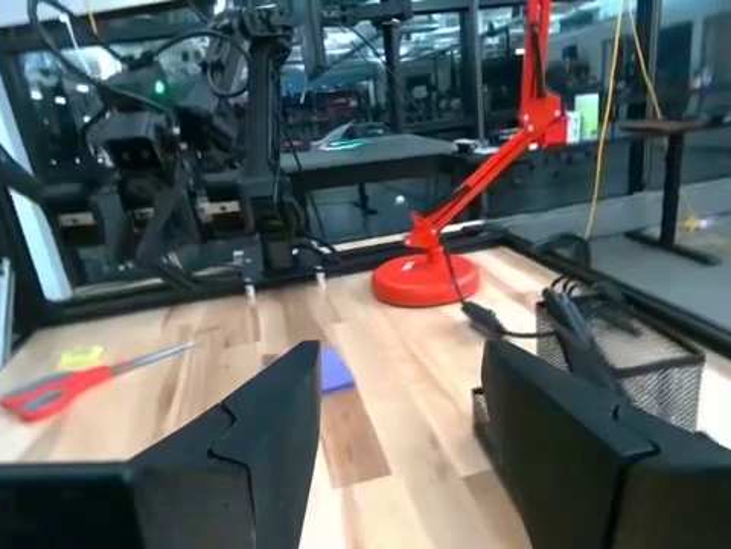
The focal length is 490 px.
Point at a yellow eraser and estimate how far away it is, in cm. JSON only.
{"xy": [84, 357], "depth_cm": 58.8}
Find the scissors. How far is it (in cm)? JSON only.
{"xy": [40, 398], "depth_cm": 49.1}
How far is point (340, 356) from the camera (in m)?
0.53
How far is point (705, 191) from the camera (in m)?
4.32
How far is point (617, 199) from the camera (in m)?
4.12
